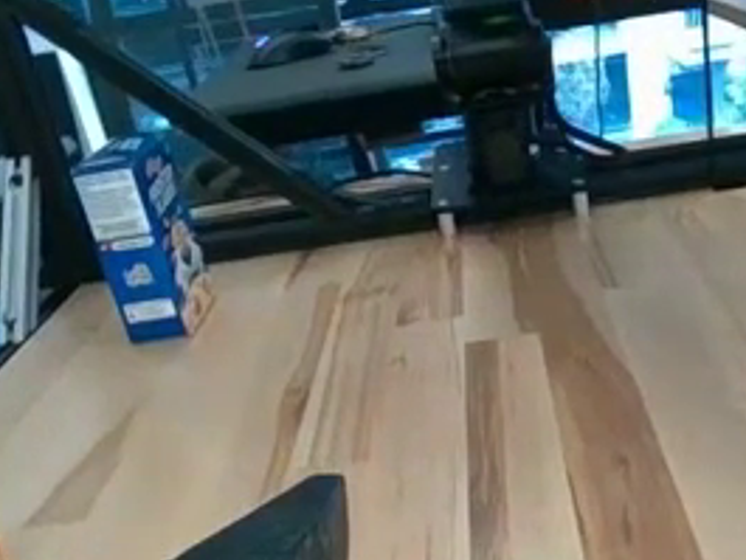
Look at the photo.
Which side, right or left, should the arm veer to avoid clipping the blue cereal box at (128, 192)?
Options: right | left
right

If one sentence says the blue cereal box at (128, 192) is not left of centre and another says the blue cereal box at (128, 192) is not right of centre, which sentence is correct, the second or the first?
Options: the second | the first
the second

